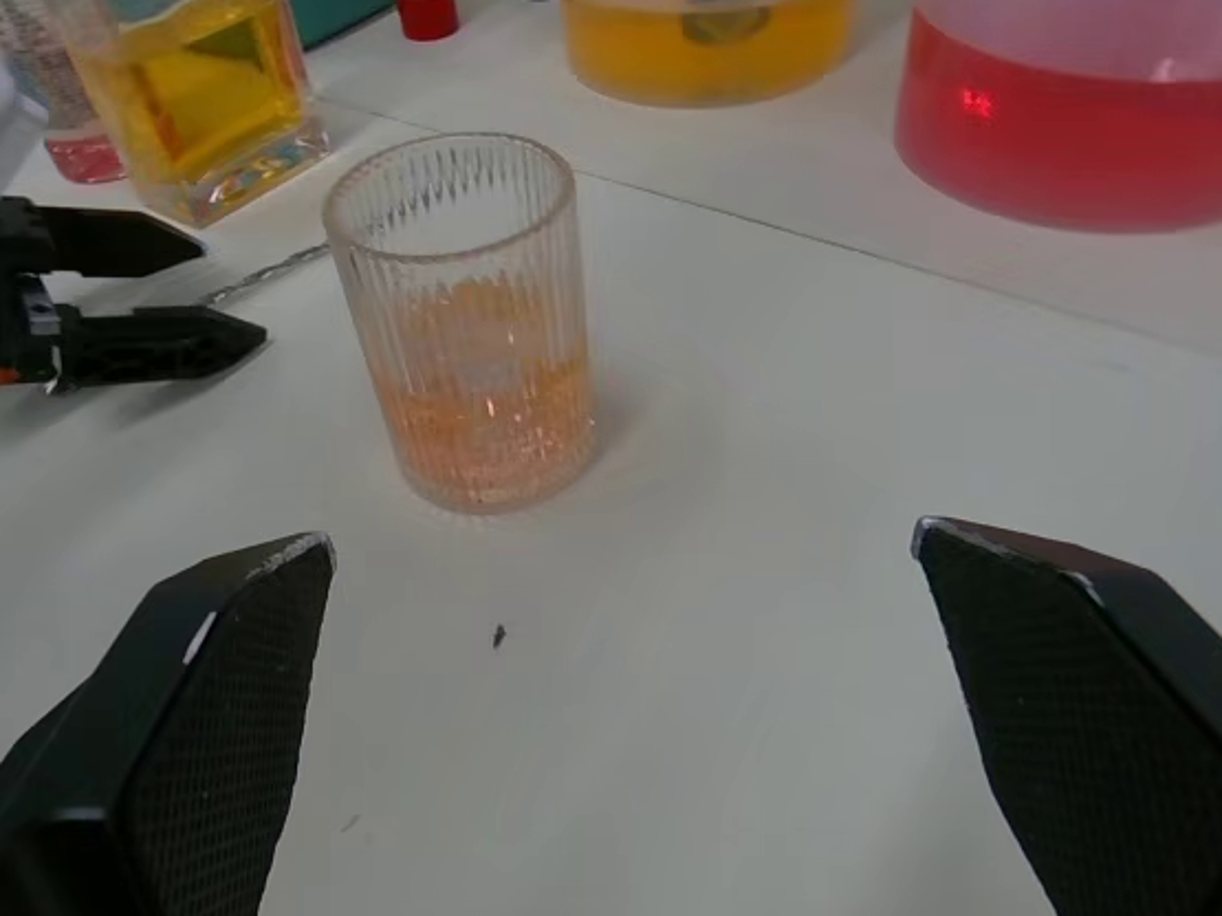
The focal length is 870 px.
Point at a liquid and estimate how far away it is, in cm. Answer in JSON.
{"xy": [758, 51], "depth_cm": 44.1}
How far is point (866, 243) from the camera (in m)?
0.359
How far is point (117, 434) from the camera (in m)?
0.315
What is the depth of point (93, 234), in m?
0.360
